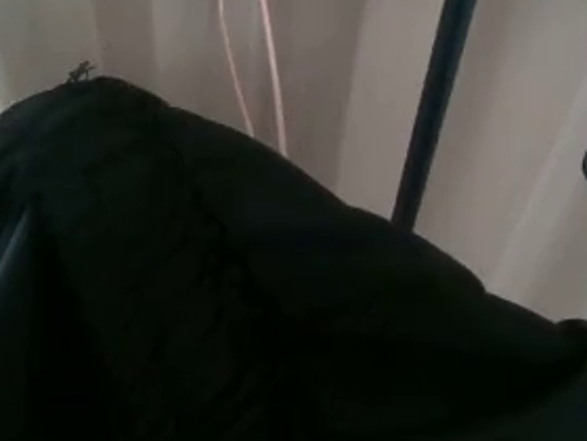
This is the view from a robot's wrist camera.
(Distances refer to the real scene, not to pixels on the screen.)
Please estimate how far point (357, 133) lies from point (114, 30). No need to be exact. Tell me briefly.
Answer:
It's about 11in.
Depth ordering question: point (468, 202) in front of point (185, 55) relative to the camera? (Y/N)
Answer:
N
Could you check if point (453, 183) is closer to the camera than 60in? (Y/N)
Answer:
Y
What's the depth to point (489, 154)? No need to be exact. Tell me briefly.
Answer:
I'd estimate 30in.
Report the depth value at point (357, 133). No need to be exact. Tell me briefly.
Answer:
Looks like 29in.
In this picture, how far from the camera is point (122, 24)? No need to be exact. Tell me briefly.
Answer:
Depth: 26in.
